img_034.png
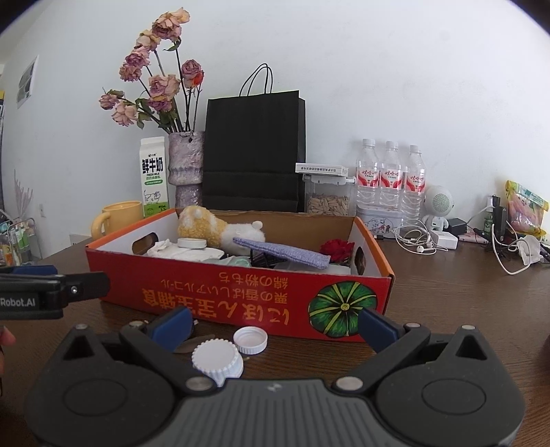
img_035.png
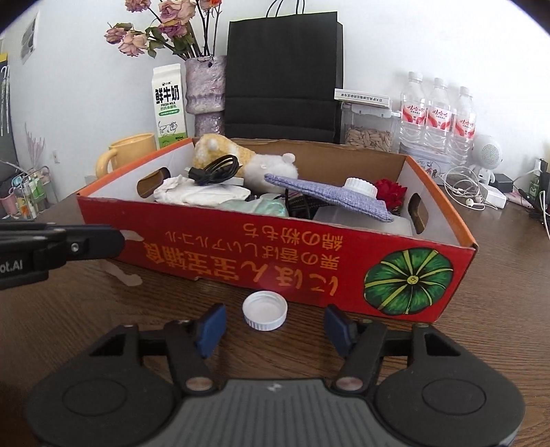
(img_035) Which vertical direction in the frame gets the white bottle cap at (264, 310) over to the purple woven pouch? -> up
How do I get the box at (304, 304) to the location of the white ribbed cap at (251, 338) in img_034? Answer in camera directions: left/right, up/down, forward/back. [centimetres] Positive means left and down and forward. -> (4.6, 3.3, 0.5)
